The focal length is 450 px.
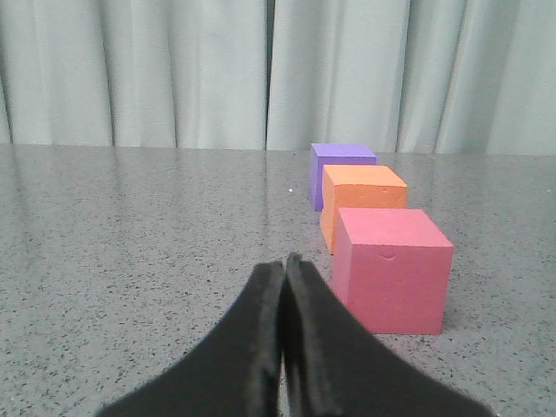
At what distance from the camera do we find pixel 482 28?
0.67 m

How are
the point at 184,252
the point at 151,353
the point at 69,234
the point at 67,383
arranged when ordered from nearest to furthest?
the point at 67,383 < the point at 151,353 < the point at 184,252 < the point at 69,234

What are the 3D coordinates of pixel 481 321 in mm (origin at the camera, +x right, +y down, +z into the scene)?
(131, 73, 295)

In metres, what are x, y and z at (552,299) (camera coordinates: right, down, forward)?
(0.194, 0.064, 0.322)

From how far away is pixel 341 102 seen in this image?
2.335ft

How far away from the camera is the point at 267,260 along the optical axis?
0.37 metres

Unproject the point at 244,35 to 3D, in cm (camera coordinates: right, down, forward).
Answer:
(-5.0, -25.9, 66.8)

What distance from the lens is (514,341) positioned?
277 mm

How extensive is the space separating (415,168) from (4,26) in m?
0.63

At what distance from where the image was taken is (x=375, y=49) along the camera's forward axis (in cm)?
67.3

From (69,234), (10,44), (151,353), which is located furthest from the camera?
(10,44)

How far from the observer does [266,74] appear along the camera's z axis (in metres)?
0.69

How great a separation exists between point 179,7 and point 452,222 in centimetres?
49.3

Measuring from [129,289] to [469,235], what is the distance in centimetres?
30.4

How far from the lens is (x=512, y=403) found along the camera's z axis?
231mm

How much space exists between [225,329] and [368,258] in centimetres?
19.0

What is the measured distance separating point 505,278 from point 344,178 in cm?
14.5

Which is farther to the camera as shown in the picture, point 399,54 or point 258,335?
point 399,54

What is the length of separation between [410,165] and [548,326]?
1.291ft

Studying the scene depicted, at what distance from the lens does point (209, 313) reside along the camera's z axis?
29.7 cm

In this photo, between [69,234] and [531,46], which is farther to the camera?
[531,46]

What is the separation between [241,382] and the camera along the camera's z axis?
0.07 m
